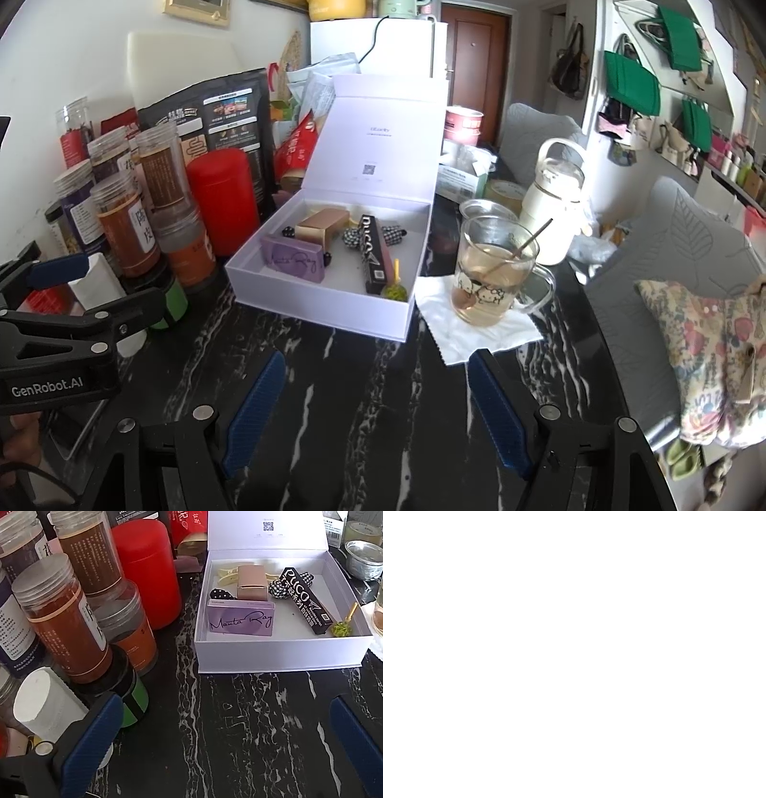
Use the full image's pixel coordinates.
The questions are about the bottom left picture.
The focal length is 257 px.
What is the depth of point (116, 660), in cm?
25.0
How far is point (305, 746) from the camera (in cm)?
24.3
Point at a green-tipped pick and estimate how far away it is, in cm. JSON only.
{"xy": [342, 628], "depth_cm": 32.9}
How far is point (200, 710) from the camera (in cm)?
28.8
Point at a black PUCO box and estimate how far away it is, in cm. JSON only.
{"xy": [307, 601], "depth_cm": 35.9}
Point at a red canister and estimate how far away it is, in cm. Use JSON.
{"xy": [146, 572], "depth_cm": 31.7}
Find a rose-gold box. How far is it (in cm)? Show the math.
Location: (253, 583)
Edges: (238, 582), (267, 583)
Span in pixels = √((267 − 238)² + (583 − 582)²) = 29 px
Actual span ≈ 4.3 cm
Depth = focal length × actual span / span in pixels = 257 × 4.3 / 29 = 38.1 cm
